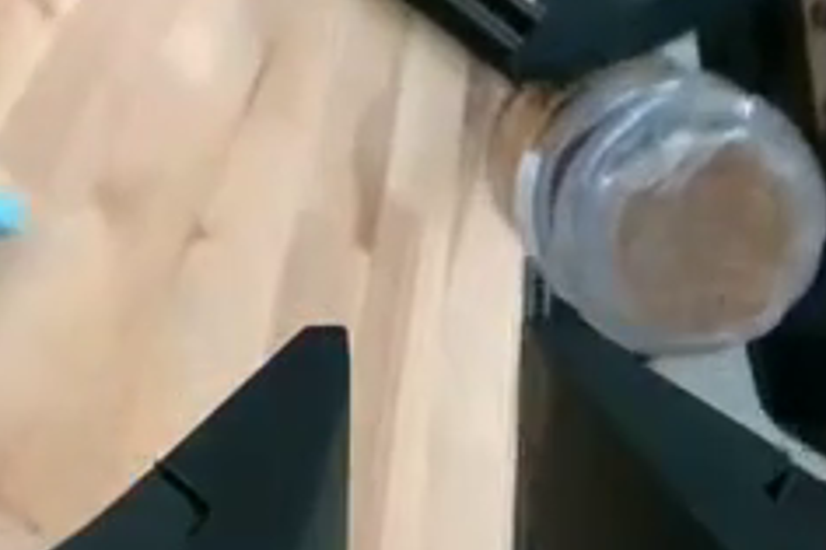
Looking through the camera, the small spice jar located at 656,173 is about 152 mm away.
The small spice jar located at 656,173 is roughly 42 mm across.
